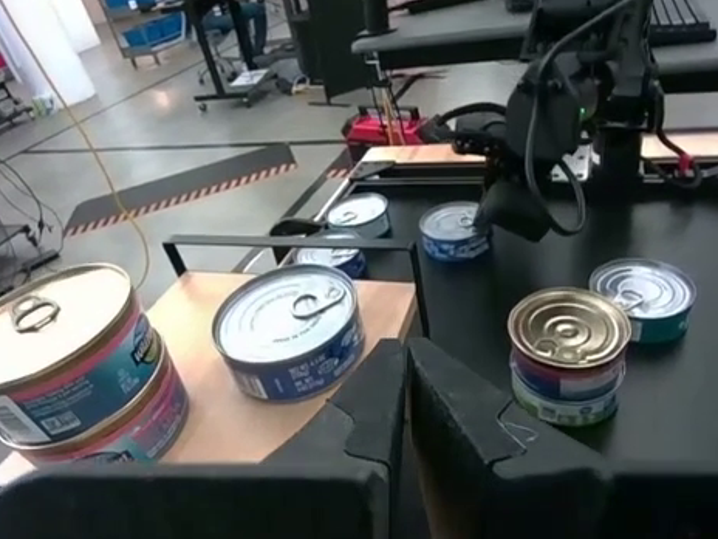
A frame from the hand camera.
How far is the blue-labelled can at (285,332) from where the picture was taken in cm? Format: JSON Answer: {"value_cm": 27.4}
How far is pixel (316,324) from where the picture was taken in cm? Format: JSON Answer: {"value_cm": 27.5}
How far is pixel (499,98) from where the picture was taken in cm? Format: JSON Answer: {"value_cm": 311.0}
